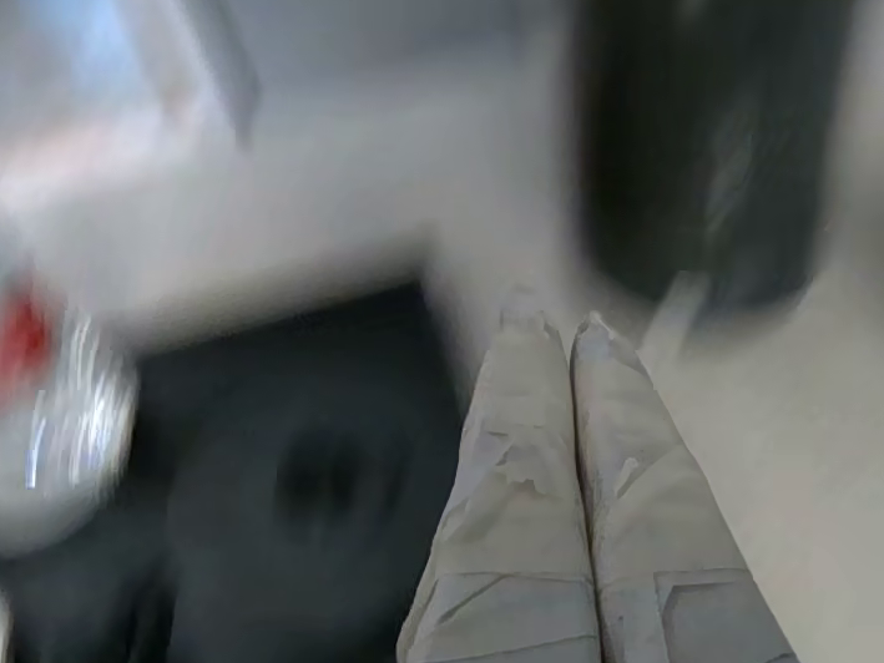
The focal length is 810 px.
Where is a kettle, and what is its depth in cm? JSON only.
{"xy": [706, 137], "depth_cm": 29.4}
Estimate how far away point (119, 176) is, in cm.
54.6
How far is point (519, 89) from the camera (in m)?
0.554
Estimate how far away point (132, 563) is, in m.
0.335
